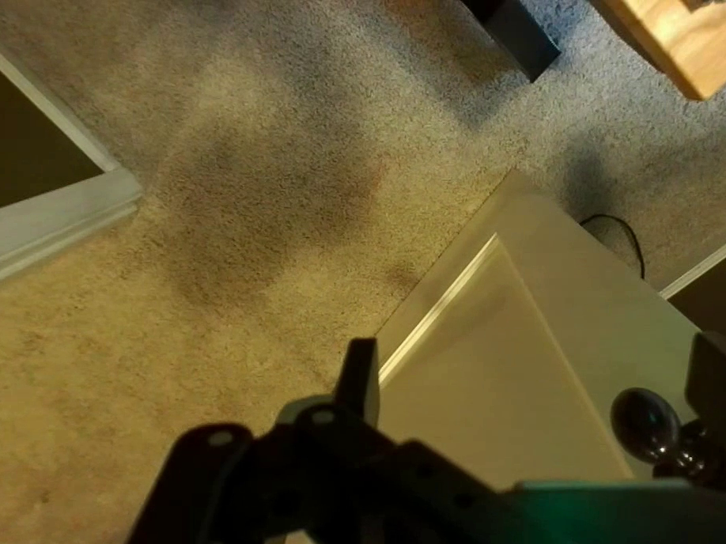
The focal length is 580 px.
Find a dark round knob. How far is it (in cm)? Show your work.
Location: (645, 420)
Edges: (631, 454), (658, 395)
Size in pixels = sqrt((658 - 631)**2 + (454 - 395)**2) = 65 px
Actual size ~ 3.7 cm
Distance = focal length * actual size / size in pixels = 580 * 3.7 / 65 = 33.0 cm
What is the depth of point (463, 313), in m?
0.957
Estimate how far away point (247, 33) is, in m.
1.103
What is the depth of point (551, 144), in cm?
119.4
